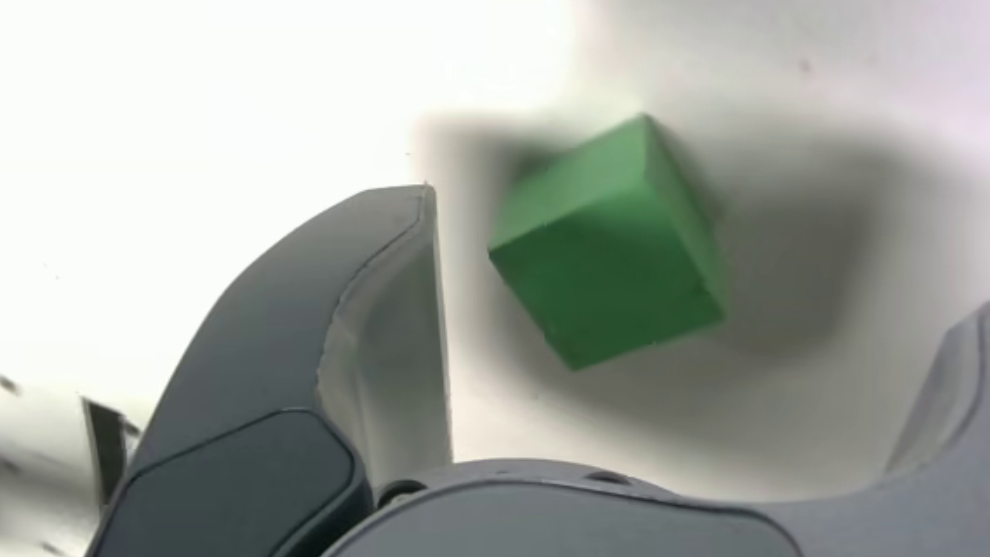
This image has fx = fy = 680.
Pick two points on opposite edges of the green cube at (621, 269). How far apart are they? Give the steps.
Real size ≈ 5.2 cm
Endpoints: (556, 160), (663, 339)
Size in the image = √((663 - 556)² + (339 - 160)²) = 209 px
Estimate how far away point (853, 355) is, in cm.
18.9
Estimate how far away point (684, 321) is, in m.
0.152
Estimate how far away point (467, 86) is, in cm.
17.9
